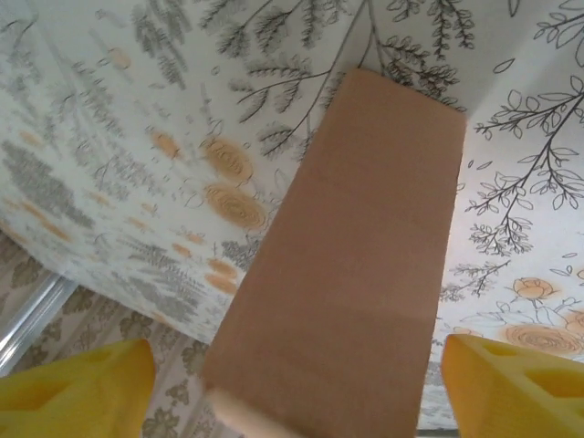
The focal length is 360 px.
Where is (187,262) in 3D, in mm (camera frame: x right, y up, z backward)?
(-99, -40, -330)

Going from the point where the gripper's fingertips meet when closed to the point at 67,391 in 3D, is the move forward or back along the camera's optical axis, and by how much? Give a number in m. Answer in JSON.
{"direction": "back", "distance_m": 0.026}

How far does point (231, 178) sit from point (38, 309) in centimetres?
70.5

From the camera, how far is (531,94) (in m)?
0.10

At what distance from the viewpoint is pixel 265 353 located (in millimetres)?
70

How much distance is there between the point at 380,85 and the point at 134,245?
1.014ft

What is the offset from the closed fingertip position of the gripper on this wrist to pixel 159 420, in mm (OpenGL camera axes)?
(-249, -333, -552)

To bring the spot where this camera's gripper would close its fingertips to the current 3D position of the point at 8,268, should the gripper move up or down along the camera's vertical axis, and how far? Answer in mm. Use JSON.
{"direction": "down", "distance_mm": 50}

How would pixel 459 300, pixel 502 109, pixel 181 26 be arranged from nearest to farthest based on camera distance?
pixel 502 109 < pixel 181 26 < pixel 459 300

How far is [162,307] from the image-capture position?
0.54m

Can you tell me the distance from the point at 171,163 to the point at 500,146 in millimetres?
165

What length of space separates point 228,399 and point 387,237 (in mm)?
50

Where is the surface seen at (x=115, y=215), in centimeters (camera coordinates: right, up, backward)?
(-15.5, 0.3, -30.6)

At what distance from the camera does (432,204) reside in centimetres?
9.3

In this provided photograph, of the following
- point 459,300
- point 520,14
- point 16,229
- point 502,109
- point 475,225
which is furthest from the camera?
point 16,229

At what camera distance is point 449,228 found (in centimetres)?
9.1

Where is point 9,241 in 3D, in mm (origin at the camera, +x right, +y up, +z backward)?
(-473, -38, -584)

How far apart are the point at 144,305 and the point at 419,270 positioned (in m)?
0.58

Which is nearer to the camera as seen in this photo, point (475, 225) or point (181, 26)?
point (181, 26)

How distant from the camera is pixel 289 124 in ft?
0.48

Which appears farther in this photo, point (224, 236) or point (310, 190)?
point (224, 236)

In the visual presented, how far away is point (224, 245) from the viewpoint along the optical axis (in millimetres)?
268

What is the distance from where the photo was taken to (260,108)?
0.476ft

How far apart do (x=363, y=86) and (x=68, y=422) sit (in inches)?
4.23

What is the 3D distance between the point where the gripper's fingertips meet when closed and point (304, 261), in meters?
0.03

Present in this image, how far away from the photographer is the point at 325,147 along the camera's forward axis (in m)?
0.10

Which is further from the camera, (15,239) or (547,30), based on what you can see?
(15,239)
